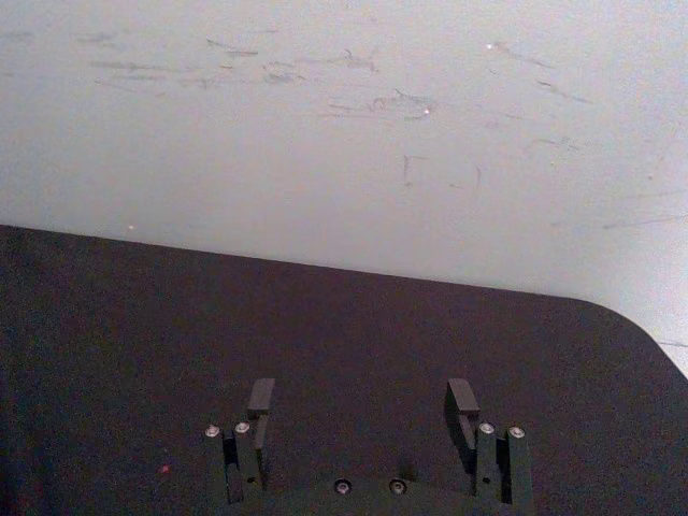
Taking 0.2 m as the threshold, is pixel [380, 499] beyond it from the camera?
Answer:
no
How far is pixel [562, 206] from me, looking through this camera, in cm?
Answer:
36.9 cm
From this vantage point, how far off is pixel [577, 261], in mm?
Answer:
395 mm
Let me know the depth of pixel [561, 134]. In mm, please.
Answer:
338 mm
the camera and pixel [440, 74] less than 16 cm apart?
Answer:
no
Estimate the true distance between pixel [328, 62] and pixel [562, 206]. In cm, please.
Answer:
23.4 cm
